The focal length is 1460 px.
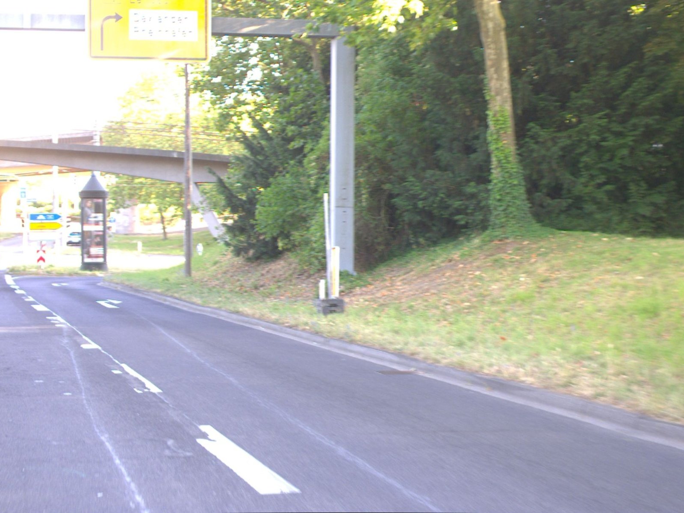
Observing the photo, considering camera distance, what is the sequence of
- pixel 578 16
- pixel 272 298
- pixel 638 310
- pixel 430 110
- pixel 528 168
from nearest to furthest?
pixel 638 310 → pixel 528 168 → pixel 578 16 → pixel 272 298 → pixel 430 110

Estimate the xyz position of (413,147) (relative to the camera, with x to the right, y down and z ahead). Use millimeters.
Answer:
(1637, -2489, 33725)

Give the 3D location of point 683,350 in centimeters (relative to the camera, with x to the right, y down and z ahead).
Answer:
(364, 99, 1559)

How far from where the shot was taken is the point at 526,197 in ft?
95.1

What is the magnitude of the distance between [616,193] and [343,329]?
10.1 m

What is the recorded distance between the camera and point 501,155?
31.2 metres

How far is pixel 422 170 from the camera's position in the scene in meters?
32.3

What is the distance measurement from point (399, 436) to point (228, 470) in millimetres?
2277

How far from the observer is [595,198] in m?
31.6

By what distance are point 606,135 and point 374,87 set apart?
23.5ft

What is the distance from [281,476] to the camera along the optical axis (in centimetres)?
942

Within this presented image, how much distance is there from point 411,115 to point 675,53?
6258mm

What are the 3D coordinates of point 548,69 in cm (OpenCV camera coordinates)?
(434, -393, 3086)

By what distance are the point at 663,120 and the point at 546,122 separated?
2.46 meters

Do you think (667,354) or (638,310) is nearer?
(667,354)

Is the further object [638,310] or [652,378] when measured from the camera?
[638,310]

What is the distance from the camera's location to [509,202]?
95.5ft

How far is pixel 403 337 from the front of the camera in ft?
67.9

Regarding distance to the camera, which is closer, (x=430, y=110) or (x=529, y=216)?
(x=529, y=216)

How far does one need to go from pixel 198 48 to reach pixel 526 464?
20980 millimetres

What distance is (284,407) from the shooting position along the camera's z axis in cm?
1357

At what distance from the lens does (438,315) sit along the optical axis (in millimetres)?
23271

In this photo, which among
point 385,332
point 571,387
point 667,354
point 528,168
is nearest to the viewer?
point 571,387
